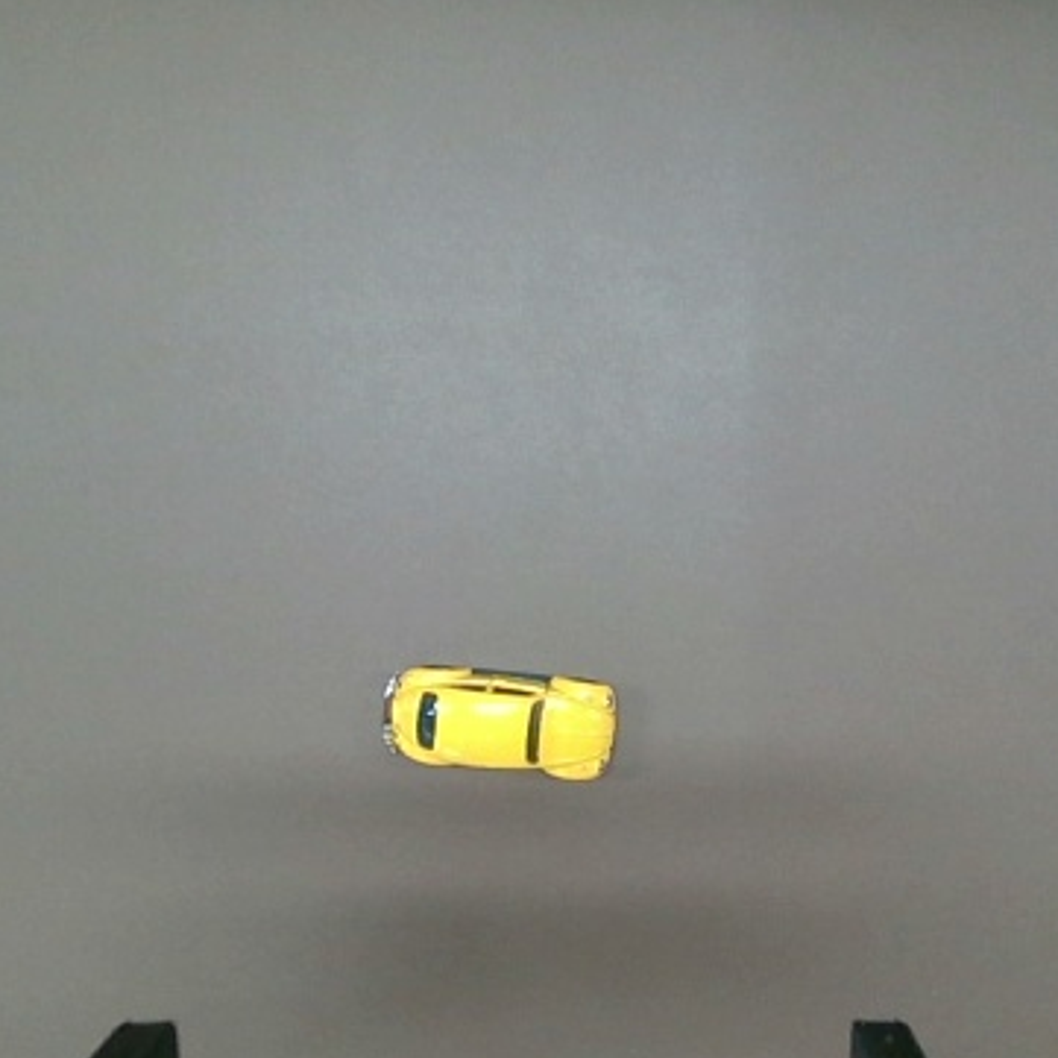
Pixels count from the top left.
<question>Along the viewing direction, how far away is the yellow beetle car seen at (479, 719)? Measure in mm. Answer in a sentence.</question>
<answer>Measured from the camera, the yellow beetle car seen at (479, 719) is 519 millimetres away.</answer>
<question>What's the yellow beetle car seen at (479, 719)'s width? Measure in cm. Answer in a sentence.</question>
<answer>The width across the yellow beetle car seen at (479, 719) works out to 4.3 centimetres.</answer>
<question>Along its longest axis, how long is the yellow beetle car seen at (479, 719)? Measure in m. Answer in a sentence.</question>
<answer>From one end to the other, the yellow beetle car seen at (479, 719) is roughly 0.107 metres.</answer>
